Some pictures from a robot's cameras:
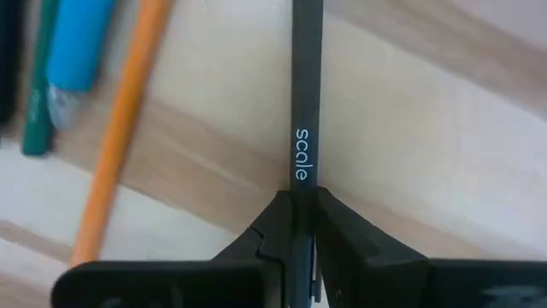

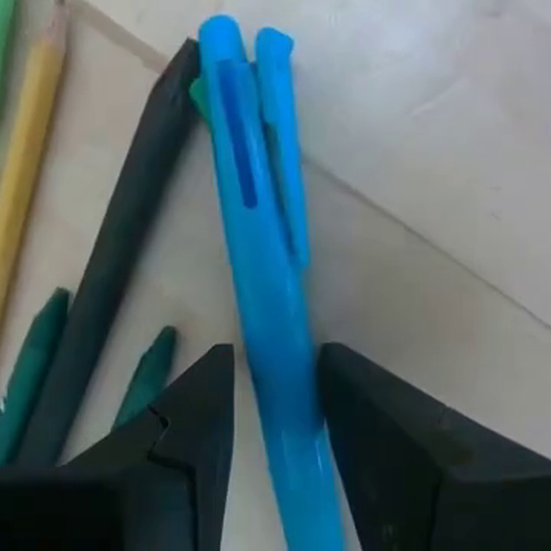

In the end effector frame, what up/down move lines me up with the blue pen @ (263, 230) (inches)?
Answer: Up by 1.2 inches
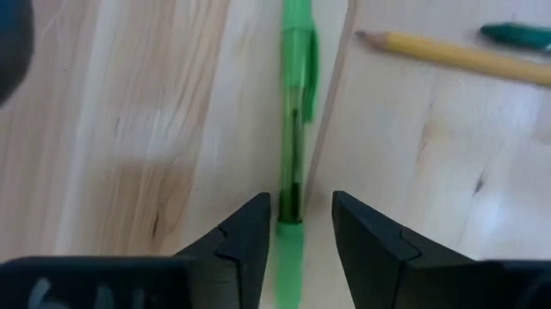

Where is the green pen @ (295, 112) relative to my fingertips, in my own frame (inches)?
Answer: Left by 0.1 inches, then up by 1.4 inches, then forward by 0.3 inches
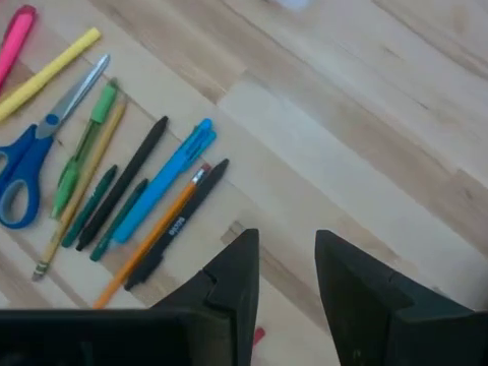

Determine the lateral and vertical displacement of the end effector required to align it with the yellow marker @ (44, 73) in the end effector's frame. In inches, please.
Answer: Left by 8.4 inches, then up by 1.8 inches
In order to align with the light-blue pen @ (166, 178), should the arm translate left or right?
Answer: Left
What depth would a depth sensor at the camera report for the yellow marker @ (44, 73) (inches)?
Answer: Around 12.3 inches
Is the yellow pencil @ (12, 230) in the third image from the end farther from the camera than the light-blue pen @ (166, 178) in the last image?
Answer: No
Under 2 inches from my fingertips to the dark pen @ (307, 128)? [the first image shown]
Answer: Yes
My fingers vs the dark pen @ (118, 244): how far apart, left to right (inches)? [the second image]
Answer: Left by 1.4 inches
